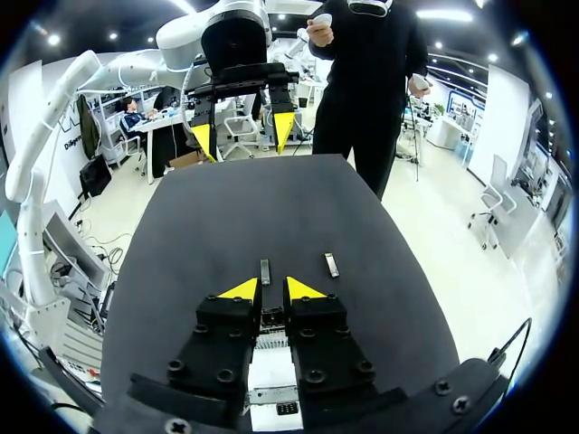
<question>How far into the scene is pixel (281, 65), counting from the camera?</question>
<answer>Approximately 17.3 centimeters.</answer>
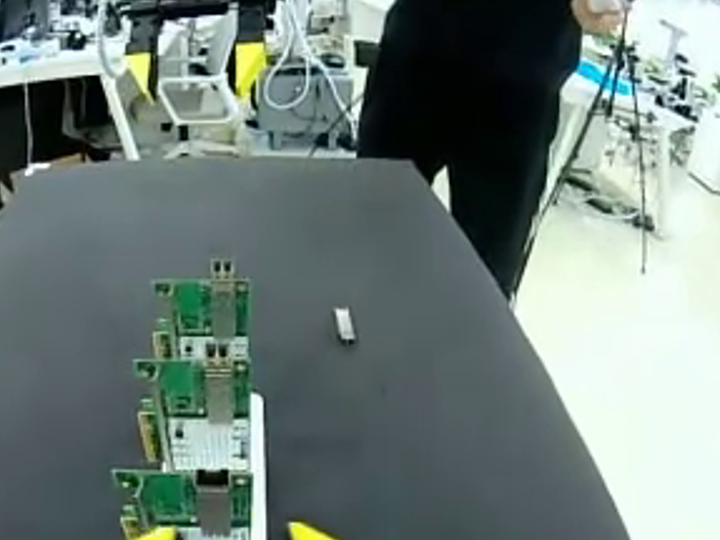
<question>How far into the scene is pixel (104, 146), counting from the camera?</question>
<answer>Approximately 243.4 centimeters.</answer>
